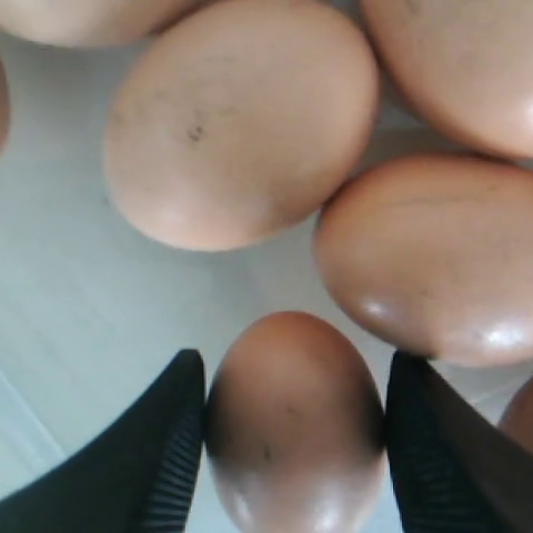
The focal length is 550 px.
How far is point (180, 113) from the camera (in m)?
0.096
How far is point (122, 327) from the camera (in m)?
0.152
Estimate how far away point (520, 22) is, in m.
0.086
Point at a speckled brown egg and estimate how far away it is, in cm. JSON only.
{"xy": [242, 119], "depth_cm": 9.4}
